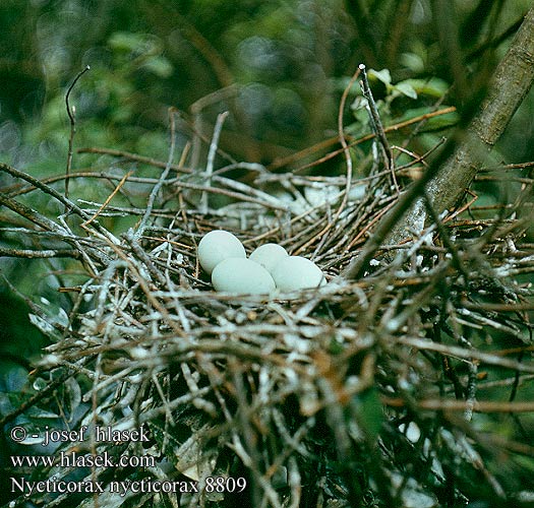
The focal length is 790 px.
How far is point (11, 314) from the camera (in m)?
0.757
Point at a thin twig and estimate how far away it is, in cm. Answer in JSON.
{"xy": [72, 130], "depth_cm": 68.2}
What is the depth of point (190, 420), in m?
0.564
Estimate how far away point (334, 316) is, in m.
0.557
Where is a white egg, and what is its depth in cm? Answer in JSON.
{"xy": [242, 276], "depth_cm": 60.3}
